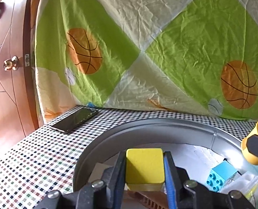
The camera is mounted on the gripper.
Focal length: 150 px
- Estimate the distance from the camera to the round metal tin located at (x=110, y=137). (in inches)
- About 9.8 inches.
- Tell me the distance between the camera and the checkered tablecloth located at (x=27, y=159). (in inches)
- About 10.0 inches.
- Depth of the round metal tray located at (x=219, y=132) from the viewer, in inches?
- About 9.4 inches.
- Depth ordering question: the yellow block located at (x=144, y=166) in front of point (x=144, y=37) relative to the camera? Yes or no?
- Yes.
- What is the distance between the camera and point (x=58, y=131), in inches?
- About 14.6 inches.
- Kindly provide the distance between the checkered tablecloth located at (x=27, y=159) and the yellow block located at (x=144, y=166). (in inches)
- About 11.4 inches.
